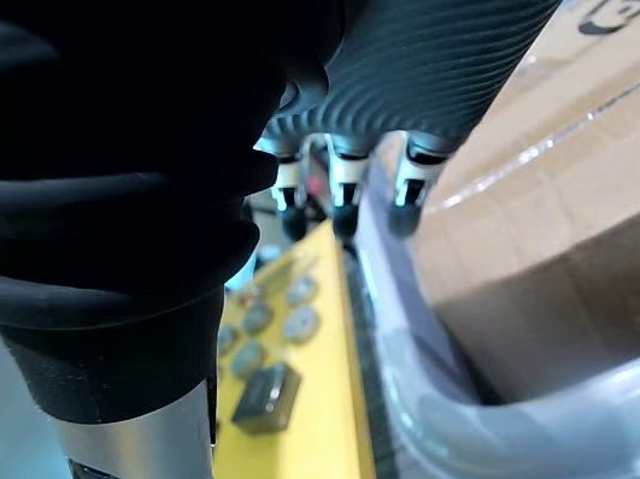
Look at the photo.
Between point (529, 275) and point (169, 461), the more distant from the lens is point (529, 275).
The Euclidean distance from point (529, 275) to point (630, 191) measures 4.1 cm.
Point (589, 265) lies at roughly 12.8 cm from the camera.
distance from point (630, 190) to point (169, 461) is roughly 16.0 cm
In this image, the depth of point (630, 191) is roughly 13.0 cm.
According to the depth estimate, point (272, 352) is 71.1 cm from the camera.
